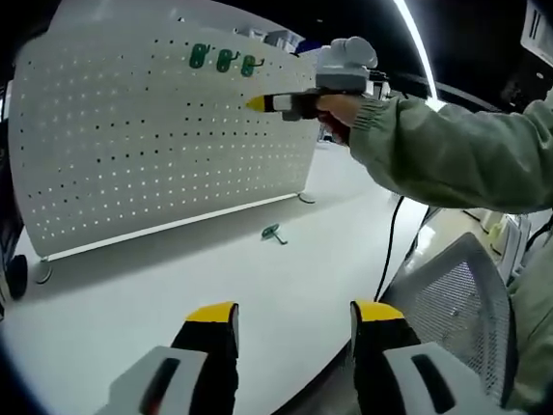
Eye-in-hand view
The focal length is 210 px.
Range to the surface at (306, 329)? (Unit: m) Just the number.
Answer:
0.232
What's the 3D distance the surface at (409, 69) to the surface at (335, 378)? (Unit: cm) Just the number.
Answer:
545.5
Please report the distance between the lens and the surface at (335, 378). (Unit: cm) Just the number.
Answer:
17.3
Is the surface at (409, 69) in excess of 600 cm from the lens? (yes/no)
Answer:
No
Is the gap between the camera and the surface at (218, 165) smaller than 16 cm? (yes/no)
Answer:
No
